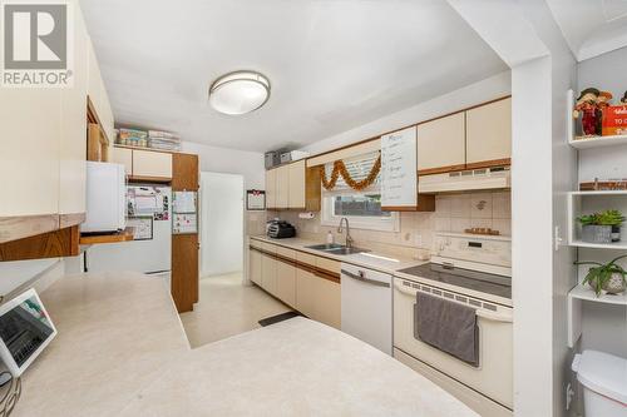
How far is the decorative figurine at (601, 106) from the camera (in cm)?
149.6
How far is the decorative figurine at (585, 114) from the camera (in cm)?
152.0
